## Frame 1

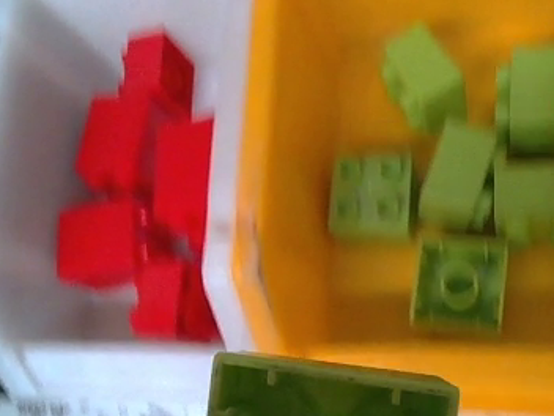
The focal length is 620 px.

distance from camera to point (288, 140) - 21.4 cm.
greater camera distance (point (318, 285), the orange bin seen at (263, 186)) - Point (318, 285).
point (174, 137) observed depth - 24.1 cm.
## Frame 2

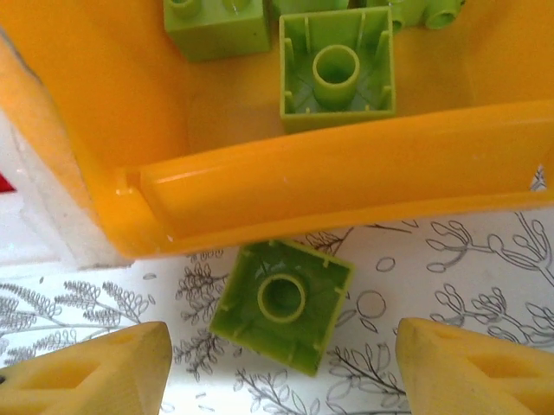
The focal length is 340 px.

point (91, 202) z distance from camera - 7.2 cm.
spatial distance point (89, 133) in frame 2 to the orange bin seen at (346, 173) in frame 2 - 5.3 cm.
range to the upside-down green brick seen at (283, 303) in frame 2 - 10.0 cm.
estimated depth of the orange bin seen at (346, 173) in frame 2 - 7.1 cm.
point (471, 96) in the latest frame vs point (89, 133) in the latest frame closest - Point (89, 133) in the latest frame.
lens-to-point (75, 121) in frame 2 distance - 6.3 cm.
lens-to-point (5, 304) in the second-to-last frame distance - 24.6 cm.
